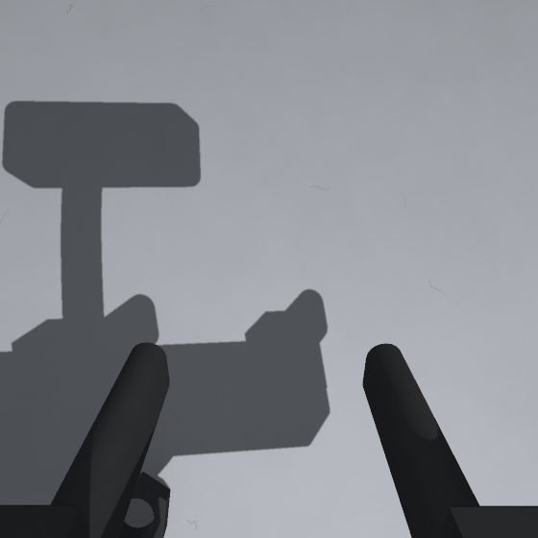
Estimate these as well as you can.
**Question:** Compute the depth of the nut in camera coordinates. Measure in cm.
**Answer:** 16.1 cm

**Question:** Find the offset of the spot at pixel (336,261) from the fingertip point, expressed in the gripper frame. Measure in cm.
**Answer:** right: 3.8 cm, up: 0.7 cm, forward: 8.0 cm

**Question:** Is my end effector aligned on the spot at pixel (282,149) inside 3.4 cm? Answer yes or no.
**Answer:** no

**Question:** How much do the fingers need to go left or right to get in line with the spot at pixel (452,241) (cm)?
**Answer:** right: 10.5 cm

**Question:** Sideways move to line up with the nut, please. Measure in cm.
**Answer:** left: 4.5 cm

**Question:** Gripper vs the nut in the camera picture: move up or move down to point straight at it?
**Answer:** down

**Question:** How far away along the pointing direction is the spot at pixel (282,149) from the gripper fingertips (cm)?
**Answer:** 11.4 cm

